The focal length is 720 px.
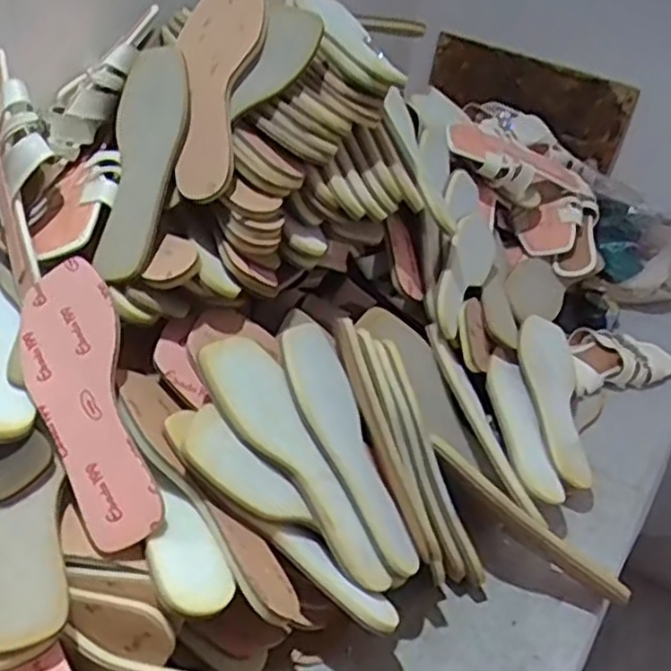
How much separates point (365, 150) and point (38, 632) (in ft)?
1.63

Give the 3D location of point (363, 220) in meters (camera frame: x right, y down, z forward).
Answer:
(0.027, -0.111, 0.693)

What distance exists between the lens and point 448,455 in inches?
25.94

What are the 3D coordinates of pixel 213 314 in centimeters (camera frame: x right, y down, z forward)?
(-10.9, -1.9, 64.0)

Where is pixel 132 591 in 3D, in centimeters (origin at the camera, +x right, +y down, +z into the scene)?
(-14.1, 17.7, 49.7)

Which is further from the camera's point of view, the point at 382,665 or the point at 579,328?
the point at 579,328

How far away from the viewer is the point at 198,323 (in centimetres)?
63.3

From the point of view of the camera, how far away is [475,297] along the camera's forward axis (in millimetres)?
832

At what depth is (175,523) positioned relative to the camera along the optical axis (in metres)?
0.53

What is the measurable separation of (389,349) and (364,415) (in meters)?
0.07

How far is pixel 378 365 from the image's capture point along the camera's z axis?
64.0 centimetres

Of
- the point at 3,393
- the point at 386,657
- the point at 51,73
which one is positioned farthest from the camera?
the point at 51,73

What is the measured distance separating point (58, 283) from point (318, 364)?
23.4 centimetres

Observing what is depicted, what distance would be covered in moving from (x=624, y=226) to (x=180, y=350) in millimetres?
647

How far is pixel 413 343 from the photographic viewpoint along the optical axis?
0.73 m

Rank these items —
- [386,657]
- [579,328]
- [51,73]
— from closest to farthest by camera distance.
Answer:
[386,657]
[51,73]
[579,328]

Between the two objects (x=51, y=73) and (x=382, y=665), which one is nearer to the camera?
(x=382, y=665)

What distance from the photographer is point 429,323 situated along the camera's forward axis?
77.2 cm

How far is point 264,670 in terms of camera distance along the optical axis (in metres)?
0.59

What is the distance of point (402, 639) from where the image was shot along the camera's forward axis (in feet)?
2.08

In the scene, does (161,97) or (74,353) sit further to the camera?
(161,97)

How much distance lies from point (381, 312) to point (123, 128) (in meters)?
0.31

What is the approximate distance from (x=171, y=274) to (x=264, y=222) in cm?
9.4
